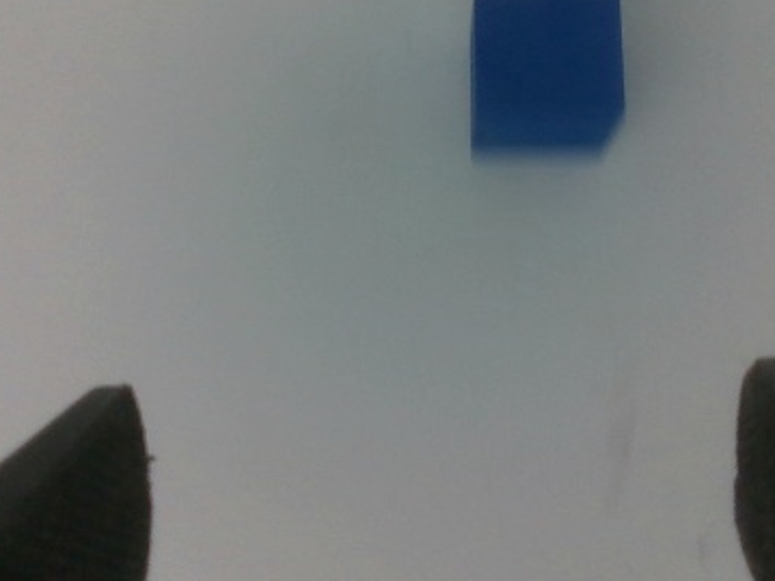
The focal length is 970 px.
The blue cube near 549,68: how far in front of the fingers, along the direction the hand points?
7.8 inches from the fingertips.

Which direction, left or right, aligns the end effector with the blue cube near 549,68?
My answer: right.

